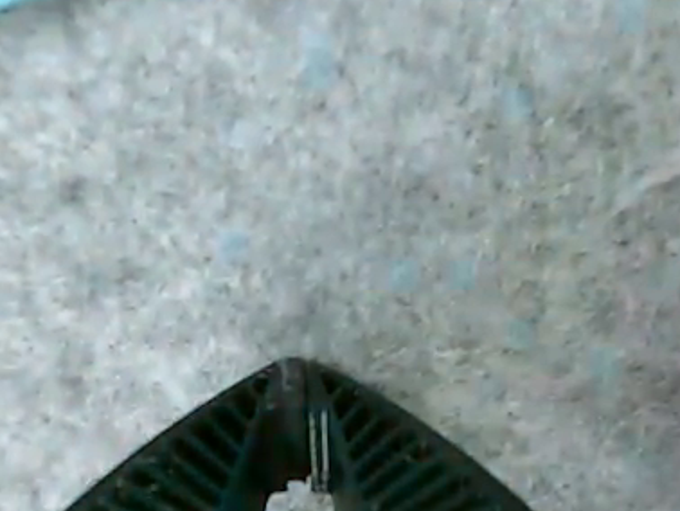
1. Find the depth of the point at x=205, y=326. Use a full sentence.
The point at x=205, y=326 appears at a camera distance of 12.1 centimetres.
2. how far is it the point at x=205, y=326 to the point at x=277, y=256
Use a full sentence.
Taking depth into account, the point at x=205, y=326 and the point at x=277, y=256 are 1.5 centimetres apart.
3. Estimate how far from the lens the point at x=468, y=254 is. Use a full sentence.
The estimated depth of the point at x=468, y=254 from the camera is 12.0 centimetres.
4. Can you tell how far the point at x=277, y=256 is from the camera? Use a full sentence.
In camera coordinates, the point at x=277, y=256 has a depth of 11.9 centimetres.
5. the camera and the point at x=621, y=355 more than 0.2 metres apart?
no
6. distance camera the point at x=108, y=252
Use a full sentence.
The point at x=108, y=252 lies at roughly 11.9 centimetres from the camera.
